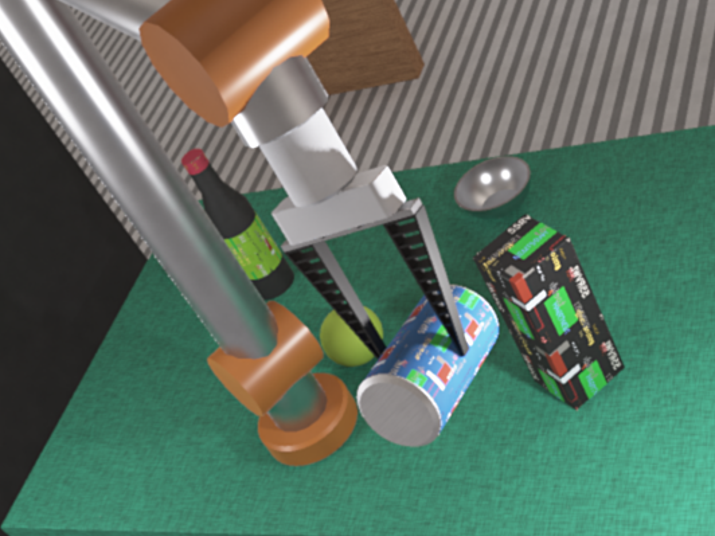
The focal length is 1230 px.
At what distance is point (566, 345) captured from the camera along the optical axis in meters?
1.233

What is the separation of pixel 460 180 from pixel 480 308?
2.175 feet

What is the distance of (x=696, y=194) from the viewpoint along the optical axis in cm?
143.7

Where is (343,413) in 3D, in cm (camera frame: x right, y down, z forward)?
(-1.6, 16.3, 137.5)

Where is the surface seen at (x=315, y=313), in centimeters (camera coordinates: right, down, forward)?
(-5.4, 5.9, 157.4)

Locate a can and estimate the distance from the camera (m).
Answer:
(425, 371), 0.870 m

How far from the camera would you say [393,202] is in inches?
33.21

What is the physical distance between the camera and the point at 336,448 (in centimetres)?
137.6

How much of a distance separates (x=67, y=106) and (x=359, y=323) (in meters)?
0.362

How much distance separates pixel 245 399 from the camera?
1.341 metres

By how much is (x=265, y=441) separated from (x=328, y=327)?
0.153 metres

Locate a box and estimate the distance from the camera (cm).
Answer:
(550, 310), 120.2 cm

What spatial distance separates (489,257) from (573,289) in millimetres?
87

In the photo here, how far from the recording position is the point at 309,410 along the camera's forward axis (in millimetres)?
1367

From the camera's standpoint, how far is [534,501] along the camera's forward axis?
1218mm

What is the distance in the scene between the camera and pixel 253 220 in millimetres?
1572

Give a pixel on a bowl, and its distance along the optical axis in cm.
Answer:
(493,188), 159.1 cm

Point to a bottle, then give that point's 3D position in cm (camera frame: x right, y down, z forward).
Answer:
(239, 229), at (-15.0, -5.0, 156.0)
